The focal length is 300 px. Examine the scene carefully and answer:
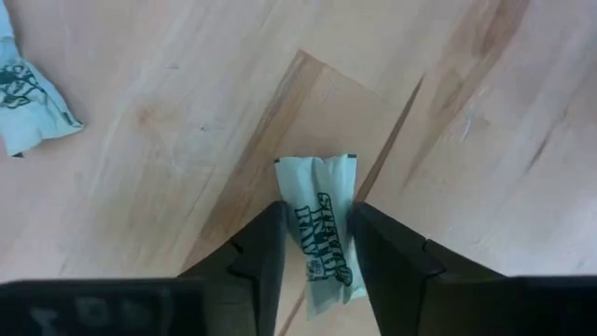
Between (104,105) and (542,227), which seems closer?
(104,105)

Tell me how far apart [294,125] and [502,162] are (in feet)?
0.27

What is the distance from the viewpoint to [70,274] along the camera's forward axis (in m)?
0.10

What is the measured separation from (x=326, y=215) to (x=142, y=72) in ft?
0.25

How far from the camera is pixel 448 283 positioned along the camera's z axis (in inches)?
2.24

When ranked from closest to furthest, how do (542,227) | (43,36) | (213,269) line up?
(213,269) < (43,36) < (542,227)

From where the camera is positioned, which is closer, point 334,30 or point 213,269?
point 213,269

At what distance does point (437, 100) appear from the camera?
11.1 cm

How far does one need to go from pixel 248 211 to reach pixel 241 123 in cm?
3.1

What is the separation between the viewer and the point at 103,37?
3.86 inches

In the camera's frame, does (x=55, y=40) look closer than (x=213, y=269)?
No

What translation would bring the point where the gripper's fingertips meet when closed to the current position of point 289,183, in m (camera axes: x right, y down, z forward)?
(-0.013, -0.013, -0.006)

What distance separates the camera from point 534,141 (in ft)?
0.38

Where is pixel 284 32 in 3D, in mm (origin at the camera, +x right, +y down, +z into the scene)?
(-4, -46, 104)

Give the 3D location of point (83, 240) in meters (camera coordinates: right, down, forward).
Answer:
(-0.073, 0.025, 0.104)

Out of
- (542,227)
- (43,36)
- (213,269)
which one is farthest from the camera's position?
(542,227)

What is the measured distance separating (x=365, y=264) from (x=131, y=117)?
0.09m

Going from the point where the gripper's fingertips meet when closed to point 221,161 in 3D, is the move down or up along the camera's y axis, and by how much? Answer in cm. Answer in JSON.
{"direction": "up", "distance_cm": 2.0}

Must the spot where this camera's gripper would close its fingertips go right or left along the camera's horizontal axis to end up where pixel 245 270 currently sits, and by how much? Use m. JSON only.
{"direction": "left", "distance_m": 0.021}

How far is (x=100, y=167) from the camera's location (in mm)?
102

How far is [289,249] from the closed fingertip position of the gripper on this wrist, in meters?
0.02

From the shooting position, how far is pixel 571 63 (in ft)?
0.38

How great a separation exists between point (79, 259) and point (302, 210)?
0.08 meters

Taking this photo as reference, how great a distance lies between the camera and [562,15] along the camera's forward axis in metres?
0.11

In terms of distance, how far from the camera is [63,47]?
0.10m

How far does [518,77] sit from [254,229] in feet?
0.37

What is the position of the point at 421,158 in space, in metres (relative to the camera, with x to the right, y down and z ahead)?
(0.046, -0.003, 0.113)
